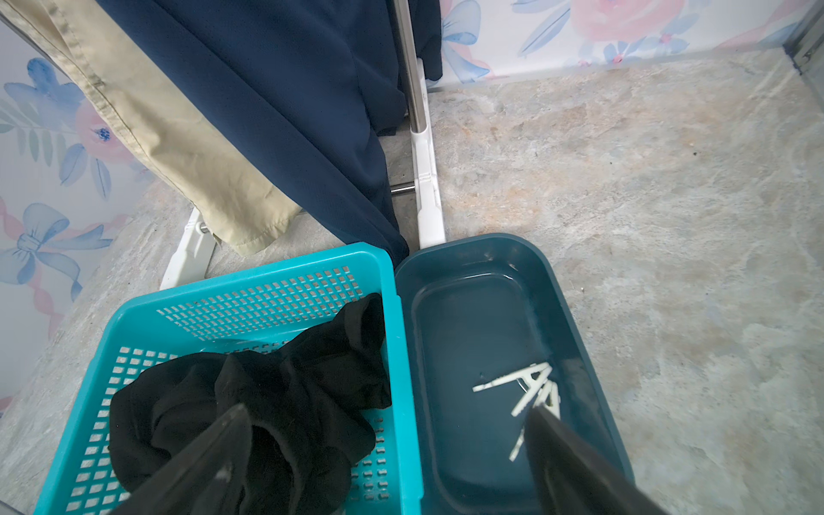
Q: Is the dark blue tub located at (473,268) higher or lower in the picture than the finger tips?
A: The dark blue tub located at (473,268) is higher in the picture.
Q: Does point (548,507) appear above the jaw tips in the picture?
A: No.
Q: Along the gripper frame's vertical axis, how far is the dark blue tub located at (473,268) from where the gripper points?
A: In the gripper's frame, the vertical correction needed to align with the dark blue tub located at (473,268) is 7.9 cm down.
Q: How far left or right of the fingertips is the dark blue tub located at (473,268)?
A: Relative to the jaws, the side-to-side position of the dark blue tub located at (473,268) is 9.3 cm right.
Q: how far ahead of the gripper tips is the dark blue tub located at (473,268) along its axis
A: Along where the gripper points, the separation between its tips and the dark blue tub located at (473,268) is 24.8 cm.
